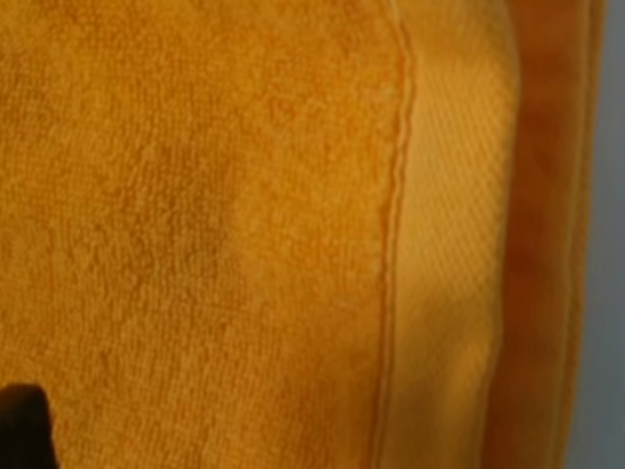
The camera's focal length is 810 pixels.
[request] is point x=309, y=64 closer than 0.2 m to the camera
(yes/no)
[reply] Yes.
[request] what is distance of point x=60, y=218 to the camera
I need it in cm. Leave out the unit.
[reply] 15.8
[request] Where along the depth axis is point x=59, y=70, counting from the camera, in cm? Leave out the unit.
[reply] 15.3
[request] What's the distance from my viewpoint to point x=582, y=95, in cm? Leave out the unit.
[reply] 12.4
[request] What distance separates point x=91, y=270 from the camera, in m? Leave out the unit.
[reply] 0.158
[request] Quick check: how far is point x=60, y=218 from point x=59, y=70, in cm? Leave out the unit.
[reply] 2.8
